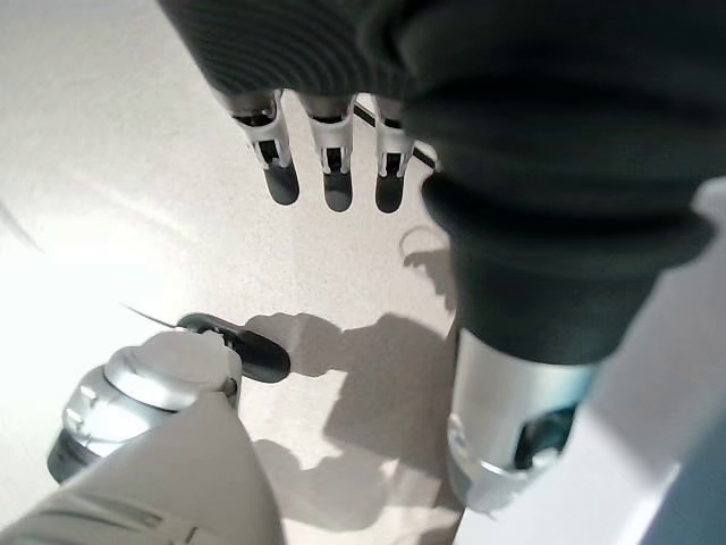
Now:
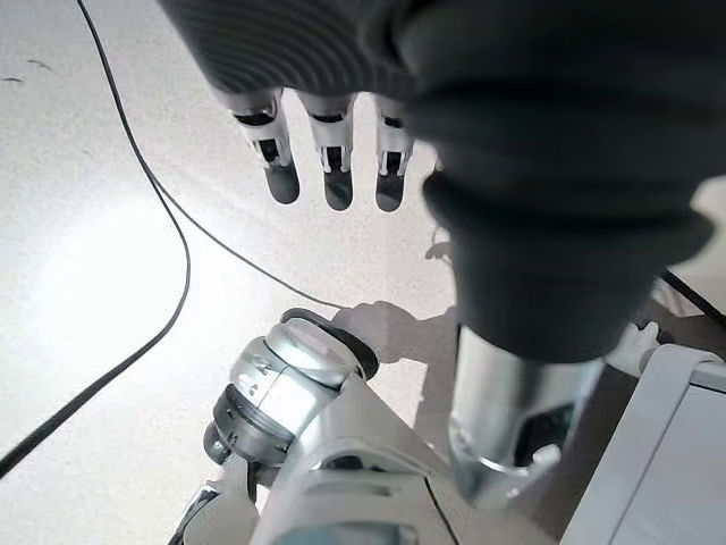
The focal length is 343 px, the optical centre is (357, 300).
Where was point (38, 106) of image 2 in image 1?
out of view
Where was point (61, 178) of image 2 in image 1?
out of view
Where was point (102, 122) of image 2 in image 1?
out of view
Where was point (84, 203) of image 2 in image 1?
out of view
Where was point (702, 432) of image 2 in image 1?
[593, 390]
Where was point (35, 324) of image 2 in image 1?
out of view
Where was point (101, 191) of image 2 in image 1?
out of view
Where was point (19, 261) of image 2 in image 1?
out of view
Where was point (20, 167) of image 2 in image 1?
out of view
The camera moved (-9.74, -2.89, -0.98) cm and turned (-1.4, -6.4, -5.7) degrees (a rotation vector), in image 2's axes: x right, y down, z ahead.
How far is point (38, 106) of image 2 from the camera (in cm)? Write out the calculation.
Same point in image 1: out of view, so can't triangulate
Depth by eye ≈ 56.2 cm
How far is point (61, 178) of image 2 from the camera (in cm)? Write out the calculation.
Same point in image 1: out of view, so can't triangulate
Depth by eye ≈ 56.6 cm
